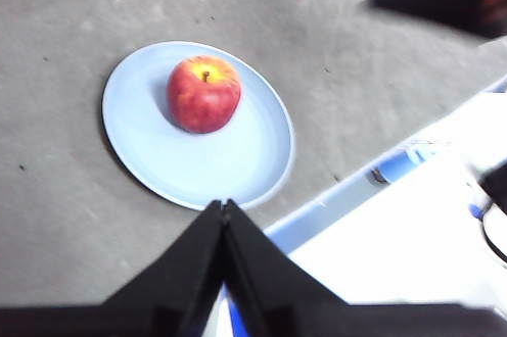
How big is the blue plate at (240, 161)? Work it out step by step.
True size ≈ 19.8 cm
Edges: (108, 82), (288, 172)
Apparent size = √((288 - 108)² + (172 - 82)²) = 201 px
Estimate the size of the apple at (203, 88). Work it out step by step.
True size ≈ 7.9 cm
Edges: (203, 55), (203, 133)
Apparent size = 133 - 55 = 78 px
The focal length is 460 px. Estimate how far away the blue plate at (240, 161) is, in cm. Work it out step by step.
Depth = focal length × true size / apparent size = 460 × 19.8 / 201 = 45.3 cm
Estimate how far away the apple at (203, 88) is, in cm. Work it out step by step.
Depth = focal length × true size / apparent size = 460 × 7.9 / 78 = 46.6 cm
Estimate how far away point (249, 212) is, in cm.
44.9
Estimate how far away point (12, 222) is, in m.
0.366
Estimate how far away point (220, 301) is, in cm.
11.9
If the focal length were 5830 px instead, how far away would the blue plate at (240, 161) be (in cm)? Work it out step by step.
Depth = focal length × true size / apparent size = 5830 × 19.8 / 201 = 574.3 cm
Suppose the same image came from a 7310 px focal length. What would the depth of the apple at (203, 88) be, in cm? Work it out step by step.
Depth = focal length × true size / apparent size = 7310 × 7.9 / 78 = 740.4 cm
